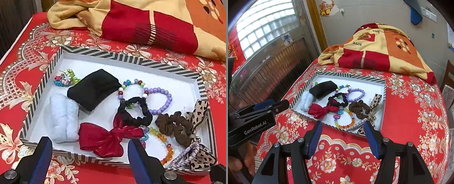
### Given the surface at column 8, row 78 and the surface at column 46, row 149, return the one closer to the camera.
The surface at column 46, row 149.

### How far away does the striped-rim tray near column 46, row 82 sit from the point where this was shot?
31.2 cm.

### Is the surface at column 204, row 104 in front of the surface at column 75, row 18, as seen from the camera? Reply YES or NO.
YES.

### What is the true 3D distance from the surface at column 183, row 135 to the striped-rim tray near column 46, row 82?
26.8 cm.

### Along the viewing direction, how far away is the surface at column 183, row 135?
28.4 cm.

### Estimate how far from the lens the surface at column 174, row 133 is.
28.7 cm.

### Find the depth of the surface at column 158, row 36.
43.4 cm.

